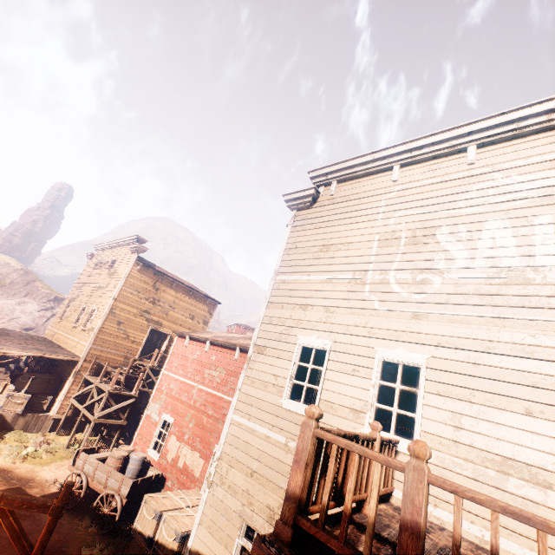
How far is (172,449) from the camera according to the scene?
466 inches

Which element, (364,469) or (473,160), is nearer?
(364,469)

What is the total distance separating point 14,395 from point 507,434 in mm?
20478

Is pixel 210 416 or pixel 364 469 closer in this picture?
pixel 364 469

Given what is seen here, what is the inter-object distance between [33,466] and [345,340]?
48.6 ft

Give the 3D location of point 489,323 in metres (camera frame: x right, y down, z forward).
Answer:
(3.74, 0.80, 4.89)

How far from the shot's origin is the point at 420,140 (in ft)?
23.8

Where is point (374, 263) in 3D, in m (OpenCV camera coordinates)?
(2.37, -0.35, 6.80)

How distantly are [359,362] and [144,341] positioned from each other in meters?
17.8

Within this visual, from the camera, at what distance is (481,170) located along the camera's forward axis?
6238 mm

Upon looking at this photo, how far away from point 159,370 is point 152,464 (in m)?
7.02

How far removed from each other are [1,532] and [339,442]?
1179 centimetres

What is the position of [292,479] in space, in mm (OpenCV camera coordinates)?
(143, 1896, 2609)

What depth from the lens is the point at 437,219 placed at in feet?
20.8

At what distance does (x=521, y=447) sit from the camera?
4.01 m

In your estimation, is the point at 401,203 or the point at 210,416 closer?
the point at 401,203

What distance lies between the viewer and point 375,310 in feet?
20.4

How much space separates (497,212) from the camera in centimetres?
566

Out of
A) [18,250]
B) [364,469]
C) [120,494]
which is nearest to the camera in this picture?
[364,469]

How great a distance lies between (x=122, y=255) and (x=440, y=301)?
21.4 meters

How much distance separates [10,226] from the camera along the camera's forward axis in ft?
248

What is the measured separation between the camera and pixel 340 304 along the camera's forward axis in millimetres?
6812

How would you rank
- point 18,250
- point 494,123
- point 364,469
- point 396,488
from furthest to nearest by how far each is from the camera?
point 18,250 > point 494,123 > point 396,488 > point 364,469
